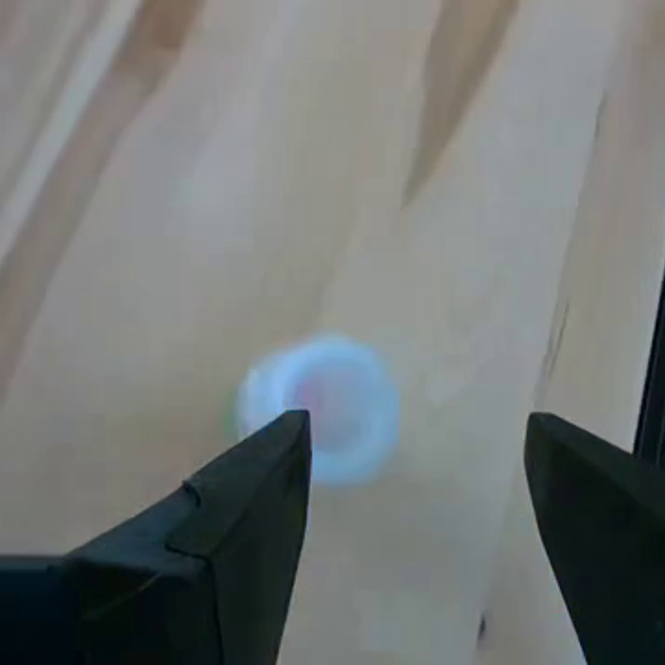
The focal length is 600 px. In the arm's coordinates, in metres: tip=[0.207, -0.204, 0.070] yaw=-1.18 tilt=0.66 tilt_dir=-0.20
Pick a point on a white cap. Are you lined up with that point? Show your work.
White cap: pixel (324, 377)
Going straight down, the gripper lands at: (300, 446)
Gap right in the image ≈ 0.006 m
Gap up in the image ≈ 0.022 m
Image right, in the arm's axes = (cos(yaw), sin(yaw)) = (cos(-1.18), sin(-1.18)) = (0.381, -0.925)
Image up, in the arm's axes = (-sin(yaw), cos(yaw)) = (0.925, 0.381)
Move = gap right × image right + gap up × image up = 0.006 × (0.381, -0.925) + 0.022 × (0.925, 0.381) = (0.023, 0.003) m
Goal = tip + move = (0.207, -0.204) + (0.023, 0.003) = (0.230, -0.201) m
Length of the move = √(0.023² + 0.003²) = 0.023 m
Lined up (within 0.02 m)? 0.023 ≥ 0.02, so no
